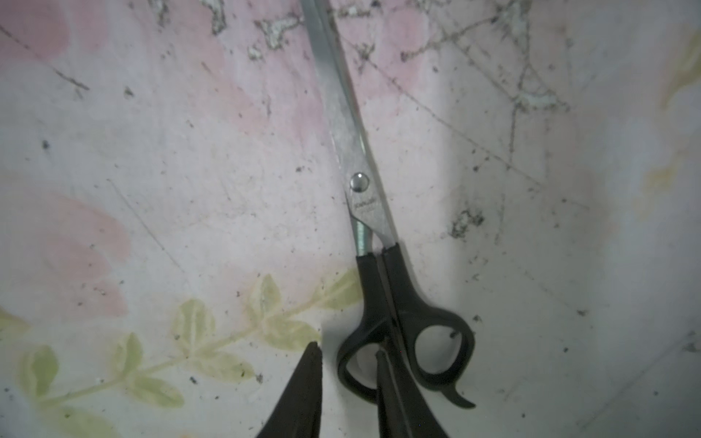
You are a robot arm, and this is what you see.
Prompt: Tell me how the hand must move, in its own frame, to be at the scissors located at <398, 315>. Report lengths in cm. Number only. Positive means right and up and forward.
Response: (1.9, 1.2, 0.7)

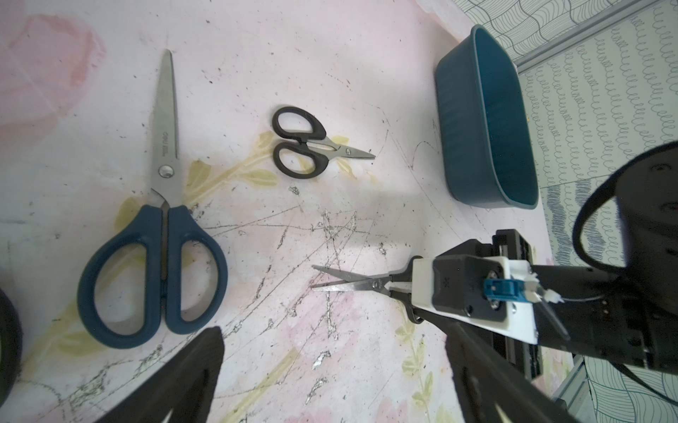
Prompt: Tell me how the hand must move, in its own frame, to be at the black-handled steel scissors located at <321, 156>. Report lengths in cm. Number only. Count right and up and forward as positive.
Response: (-1.2, 2.8, 14.9)

